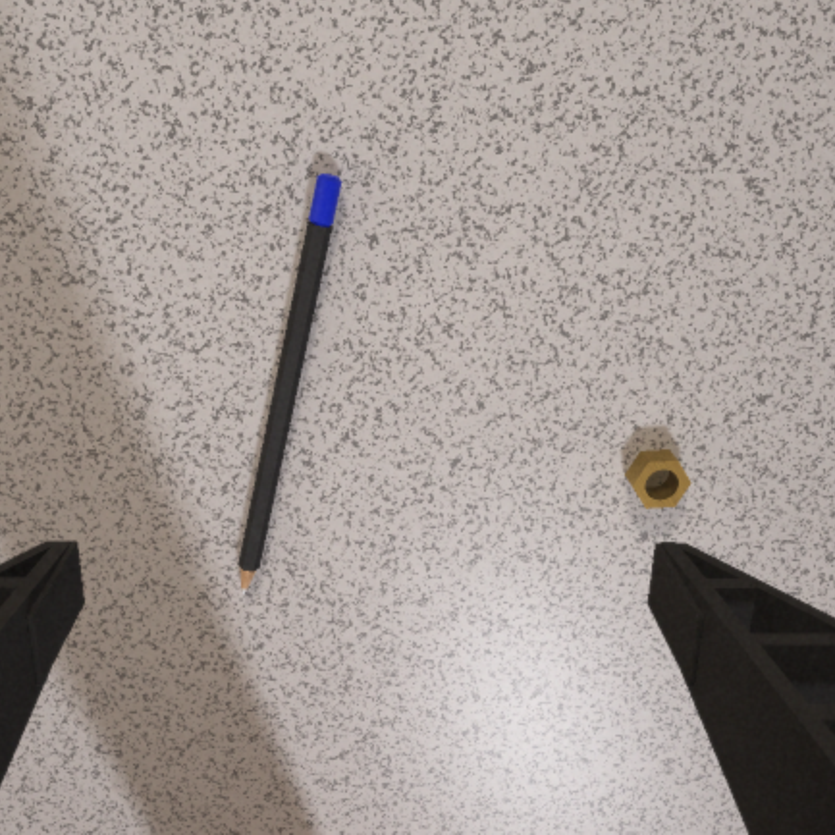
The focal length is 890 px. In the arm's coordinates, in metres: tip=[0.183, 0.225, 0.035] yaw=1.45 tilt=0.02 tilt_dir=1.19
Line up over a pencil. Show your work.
Pencil: pixel (288, 373)
Spot straight below the gripper: (359, 321)
Gap right in the picture ~ -0.022 m
Gap up in the picture ~ -0.014 m
Picture right, in the arm's axes = (cos(yaw), sin(yaw)) = (cos(1.45), sin(1.45)) = (0.121, 0.993)
Picture up, in the arm's axes = (-sin(yaw), cos(yaw)) = (-0.993, 0.121)
Move = gap right * picture right + gap up * picture up = -0.022 * (0.121, 0.993) + (-0.014) * (-0.993, 0.121) = (0.011, -0.024) m
Target = tip + move = (0.183, 0.225) + (0.011, -0.024) = (0.194, 0.201) m
Length of the move = sqrt(0.011**2 + (-0.024)**2) = 0.026 m
Lined up before moving (within 0.02 m)? 0.026 >= 0.02, so no
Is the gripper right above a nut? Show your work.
Nut: pixel (664, 490)
Spot straight below the gripper: (359, 321)
Gap right in the picture ~ 0.096 m
Gap up in the picture ~ -0.055 m
Picture right, in the arm's axes = (cos(yaw), sin(yaw)) = (cos(1.45), sin(1.45)) = (0.121, 0.993)
Picture up, in the arm's axes = (-sin(yaw), cos(yaw)) = (-0.993, 0.121)
Move = gap right * picture right + gap up * picture up = 0.096 * (0.121, 0.993) + (-0.055) * (-0.993, 0.121) = (0.066, 0.089) m
Target = tip + move = (0.183, 0.225) + (0.066, 0.089) = (0.249, 0.314) m
Length of the move = sqrt(0.066**2 + 0.089**2) = 0.111 m
Lined up (within 0.02 m)? 0.111 >= 0.02, so no
